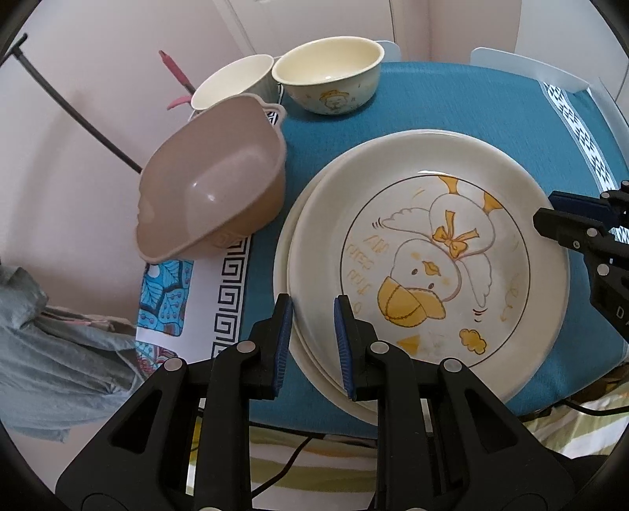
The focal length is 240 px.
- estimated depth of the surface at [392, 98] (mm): 197
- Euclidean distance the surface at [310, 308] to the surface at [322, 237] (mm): 44
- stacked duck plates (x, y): [429, 252]
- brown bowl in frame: 1.
